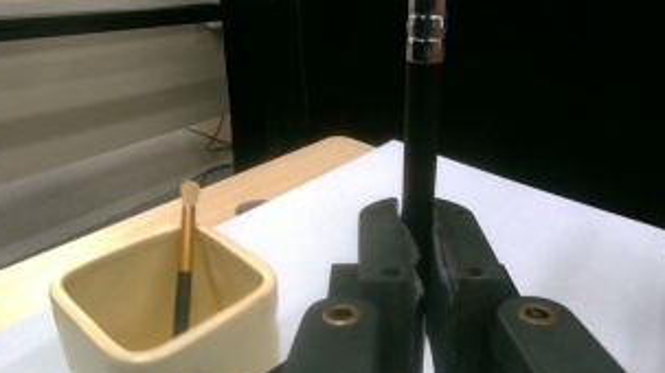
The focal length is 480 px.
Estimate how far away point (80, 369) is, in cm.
21.5
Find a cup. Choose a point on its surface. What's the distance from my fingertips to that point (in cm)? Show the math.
Where the fingertips would meet: at (407, 239), depth: about 11.4 cm
Cup: at (165, 317), depth: about 27.3 cm
Ahead = object depth - fingertip depth = 27.3 - 11.4 = 15.9 cm
Right of the fingertips: about -12.6 cm
Down from the fingertips: about 5.5 cm
Distance = sqrt(ahead^2 + right^2 + down^2) = sqrt(15.9^2 + (-12.6)^2 + 5.5^2) = 21.0 cm
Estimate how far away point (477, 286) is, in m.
0.076
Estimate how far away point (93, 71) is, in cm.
139.4
